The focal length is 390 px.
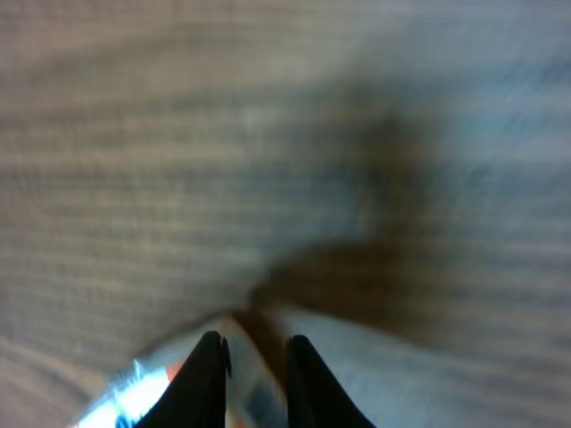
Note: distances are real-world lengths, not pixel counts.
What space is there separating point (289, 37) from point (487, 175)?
63 millimetres

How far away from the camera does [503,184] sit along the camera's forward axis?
97 millimetres

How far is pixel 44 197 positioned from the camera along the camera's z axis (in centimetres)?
13.3

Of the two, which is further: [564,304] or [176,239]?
[176,239]

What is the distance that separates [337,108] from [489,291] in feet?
0.203

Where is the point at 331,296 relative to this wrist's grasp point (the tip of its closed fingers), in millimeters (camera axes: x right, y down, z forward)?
(18, -11, 17)

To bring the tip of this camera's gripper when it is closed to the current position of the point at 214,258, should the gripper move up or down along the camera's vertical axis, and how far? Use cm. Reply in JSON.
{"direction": "up", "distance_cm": 2.1}

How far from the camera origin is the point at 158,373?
128mm

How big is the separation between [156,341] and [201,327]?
0.062ft

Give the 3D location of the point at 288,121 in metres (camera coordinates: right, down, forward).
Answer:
(0.001, -0.026, 0.108)

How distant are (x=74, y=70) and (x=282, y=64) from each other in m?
0.071

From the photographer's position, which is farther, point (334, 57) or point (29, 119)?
point (29, 119)

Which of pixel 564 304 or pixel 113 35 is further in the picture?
pixel 113 35

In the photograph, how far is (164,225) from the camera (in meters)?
0.122

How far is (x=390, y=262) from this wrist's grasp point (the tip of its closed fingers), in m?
0.041

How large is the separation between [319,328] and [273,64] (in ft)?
0.252

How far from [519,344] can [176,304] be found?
98 mm

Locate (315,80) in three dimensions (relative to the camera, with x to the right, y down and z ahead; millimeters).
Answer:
(8, -36, 105)

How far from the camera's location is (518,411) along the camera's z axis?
0.103 m

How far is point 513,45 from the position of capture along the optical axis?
0.306ft

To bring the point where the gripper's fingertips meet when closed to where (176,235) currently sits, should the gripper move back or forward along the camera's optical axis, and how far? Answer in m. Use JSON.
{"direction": "forward", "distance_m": 0.027}

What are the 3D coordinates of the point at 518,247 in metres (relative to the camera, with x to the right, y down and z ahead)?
(0.058, 0.008, 0.098)

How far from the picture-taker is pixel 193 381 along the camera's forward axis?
0.068m

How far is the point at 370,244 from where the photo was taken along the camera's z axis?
10.7 centimetres

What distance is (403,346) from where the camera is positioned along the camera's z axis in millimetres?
108
